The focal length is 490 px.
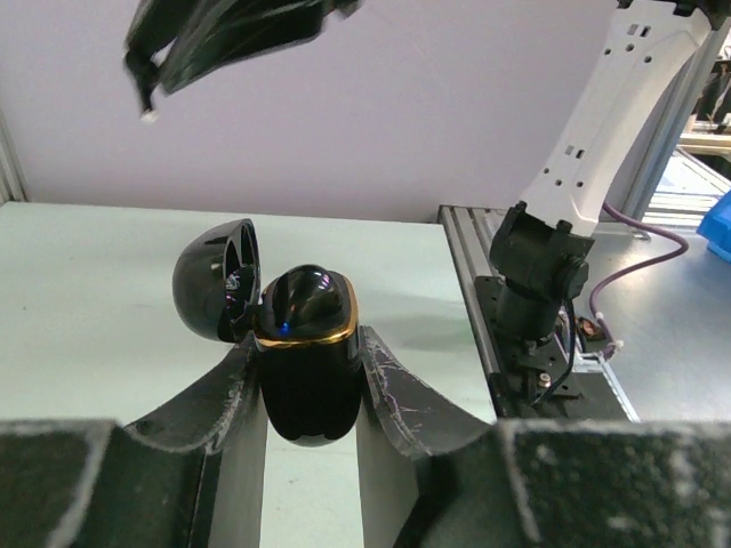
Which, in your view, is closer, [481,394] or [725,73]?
[481,394]

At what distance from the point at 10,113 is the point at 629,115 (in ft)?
2.755

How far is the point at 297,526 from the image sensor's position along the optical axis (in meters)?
0.079

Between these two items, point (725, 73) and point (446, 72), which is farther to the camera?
point (725, 73)

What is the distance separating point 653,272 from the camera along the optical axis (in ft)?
2.332

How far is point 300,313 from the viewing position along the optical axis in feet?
0.351

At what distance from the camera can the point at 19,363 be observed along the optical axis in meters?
0.469

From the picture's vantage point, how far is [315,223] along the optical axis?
2.489ft

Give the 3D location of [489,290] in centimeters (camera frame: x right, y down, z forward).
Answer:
(15.3, 2.1, 63.2)

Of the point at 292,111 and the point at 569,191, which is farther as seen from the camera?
the point at 292,111

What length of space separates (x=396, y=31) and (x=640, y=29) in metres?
0.346

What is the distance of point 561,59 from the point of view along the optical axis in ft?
2.325

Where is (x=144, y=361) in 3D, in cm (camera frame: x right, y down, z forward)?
(-22.9, 9.0, 48.9)

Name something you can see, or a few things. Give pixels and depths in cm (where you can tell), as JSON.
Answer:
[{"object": "charging case", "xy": [305, 394]}, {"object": "lid", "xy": [216, 280], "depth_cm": 11.7}]

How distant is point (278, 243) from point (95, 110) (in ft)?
1.182

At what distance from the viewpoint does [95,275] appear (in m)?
0.602

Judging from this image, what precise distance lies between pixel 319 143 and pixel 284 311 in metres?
0.692

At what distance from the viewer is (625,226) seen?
0.823 metres
